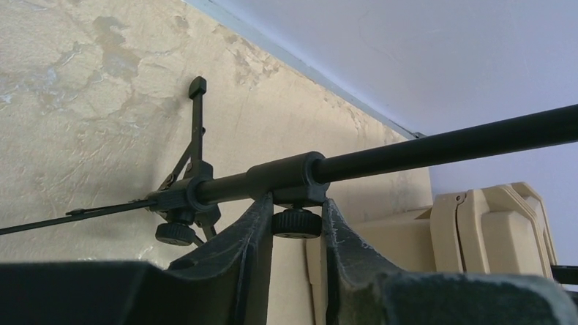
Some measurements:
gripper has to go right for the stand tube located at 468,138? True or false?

true

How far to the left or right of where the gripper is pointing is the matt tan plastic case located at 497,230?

My estimate is 14.2cm to the right.

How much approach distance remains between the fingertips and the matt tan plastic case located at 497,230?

Approximately 2.8cm.

